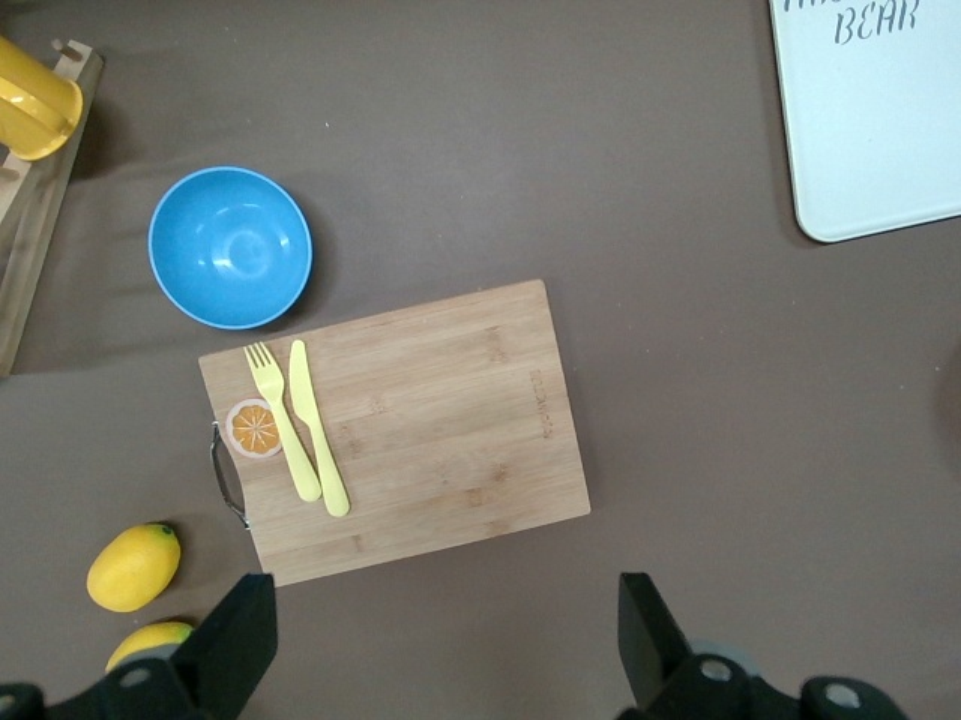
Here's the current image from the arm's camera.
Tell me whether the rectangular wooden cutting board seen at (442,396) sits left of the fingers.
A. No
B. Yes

B.

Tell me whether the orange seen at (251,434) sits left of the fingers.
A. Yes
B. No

A.

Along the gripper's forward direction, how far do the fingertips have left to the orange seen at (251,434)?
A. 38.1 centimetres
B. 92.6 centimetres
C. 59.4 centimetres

A.

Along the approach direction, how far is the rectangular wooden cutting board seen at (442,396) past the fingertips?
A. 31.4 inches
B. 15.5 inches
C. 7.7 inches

B.

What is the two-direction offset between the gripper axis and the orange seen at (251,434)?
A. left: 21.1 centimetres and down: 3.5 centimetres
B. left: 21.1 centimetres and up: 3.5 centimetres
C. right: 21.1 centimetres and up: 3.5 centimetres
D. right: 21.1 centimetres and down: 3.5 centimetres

A.

